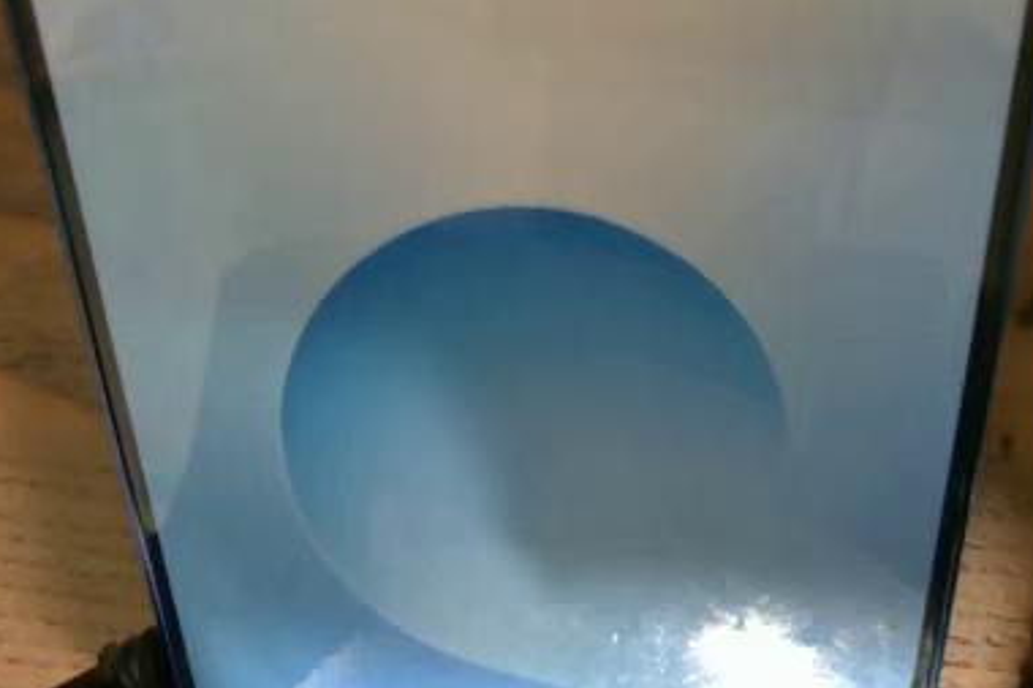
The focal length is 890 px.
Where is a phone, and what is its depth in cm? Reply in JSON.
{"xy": [536, 180], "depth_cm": 6.8}
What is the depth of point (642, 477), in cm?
7.8
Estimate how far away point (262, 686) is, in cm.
9.0
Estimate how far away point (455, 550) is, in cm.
8.2
